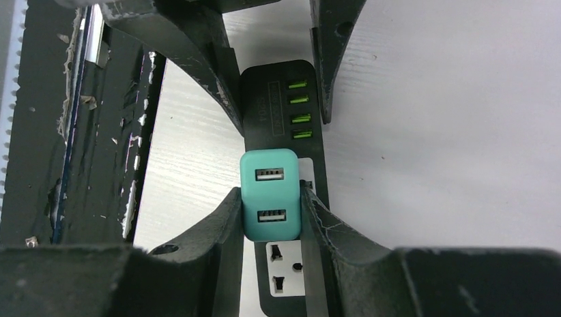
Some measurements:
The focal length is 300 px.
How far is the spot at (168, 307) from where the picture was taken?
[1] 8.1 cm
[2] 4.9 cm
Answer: [2] 4.9 cm
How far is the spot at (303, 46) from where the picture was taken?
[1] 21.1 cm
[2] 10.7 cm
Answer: [1] 21.1 cm
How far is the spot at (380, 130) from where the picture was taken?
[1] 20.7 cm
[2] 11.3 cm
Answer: [1] 20.7 cm
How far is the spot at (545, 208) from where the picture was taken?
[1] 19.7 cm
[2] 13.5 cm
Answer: [1] 19.7 cm
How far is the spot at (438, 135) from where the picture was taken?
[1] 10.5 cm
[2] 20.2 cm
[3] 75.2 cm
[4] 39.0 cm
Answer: [2] 20.2 cm
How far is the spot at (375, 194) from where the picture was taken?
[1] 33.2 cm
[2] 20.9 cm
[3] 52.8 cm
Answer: [2] 20.9 cm
